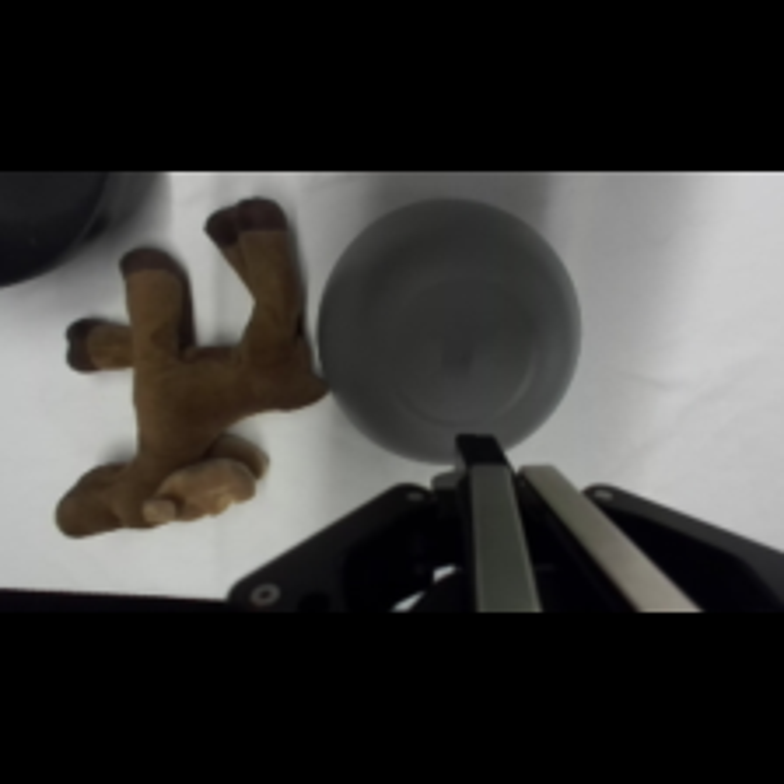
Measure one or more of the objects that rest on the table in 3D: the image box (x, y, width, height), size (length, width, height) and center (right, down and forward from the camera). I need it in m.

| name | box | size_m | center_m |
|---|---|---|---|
| gray bowl | [318, 200, 263, 266] | [0.151, 0.145, 0.063] | [0.033, -0.038, 0.260] |
| brown plush toy | [56, 200, 270, 339] | [0.175, 0.168, 0.060] | [-0.131, -0.011, 0.263] |

